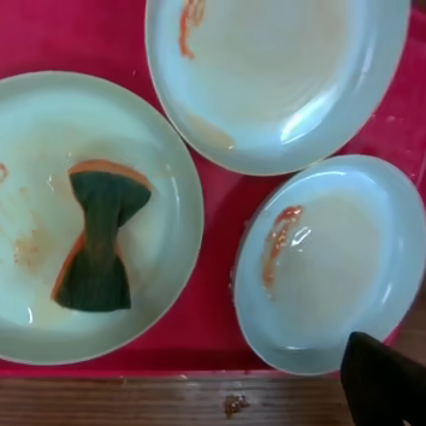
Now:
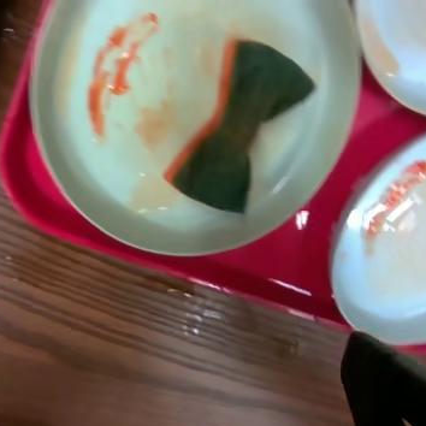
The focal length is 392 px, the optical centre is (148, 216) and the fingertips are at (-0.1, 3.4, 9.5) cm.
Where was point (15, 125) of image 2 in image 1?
out of view
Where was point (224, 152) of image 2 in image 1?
[90, 267]
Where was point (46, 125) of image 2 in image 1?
out of view
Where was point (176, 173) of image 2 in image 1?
[57, 293]
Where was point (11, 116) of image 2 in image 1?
out of view
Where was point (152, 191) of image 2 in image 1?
[48, 308]
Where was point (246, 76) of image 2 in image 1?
[86, 201]
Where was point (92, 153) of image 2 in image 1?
out of view
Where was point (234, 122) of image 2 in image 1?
[92, 238]
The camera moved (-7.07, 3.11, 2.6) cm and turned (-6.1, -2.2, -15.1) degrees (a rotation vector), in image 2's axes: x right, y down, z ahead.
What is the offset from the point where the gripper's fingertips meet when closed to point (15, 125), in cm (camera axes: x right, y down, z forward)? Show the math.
In image 1: out of view, so can't triangulate
Estimated depth ≈ 21.2 cm
Right of the camera = (x − centre x) × depth / focal length = (15 − 148) × 21.2 / 392 = -7.2 cm
Down from the camera = (y − centre y) × depth / focal length = (125 − 216) × 21.2 / 392 = -4.9 cm
From the fingertips = (right, down, depth) − fingertips = (-7.2, -4.9, 21.2) − (-0.1, 3.4, 9.5) = (-7.1, -8.3, 11.7) cm
Would closing now pinch that exact spot? no
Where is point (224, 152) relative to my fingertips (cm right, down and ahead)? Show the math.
In image 1: (90, 267)
Lens distortion: small
Without the rotation = (90, 267) rotated by (6.1, 2.2, 15.1) degrees = (100, 211)
Disparity in x = 100 − 224 = -124 px
Pixels from centre = 100 − 148 = -48 px
Depth = (focal length × move right − pixels from centre × move ahead) / disparity = (392 × (-7.07) − (-48) × 2.6) / (-124) = (-2771.44 − (-124.8)) / (-124) = -2646.64 / (-124) = 21.3 cm
Right of the camera = (x − centre x) × depth / focal length = (224 − 148) × 21.3 / 392 = 4.1 cm
Down from the camera = (y − centre y) × depth / focal length = (152 − 216) × 21.3 / 392 = -3.5 cm
From the fingertips = (right, down, depth) − fingertips = (4.1, -3.5, 21.3) − (-0.1, 3.4, 9.5) = (4.2, -6.9, 11.8) cm
Would closing now pinch that exact spot? no
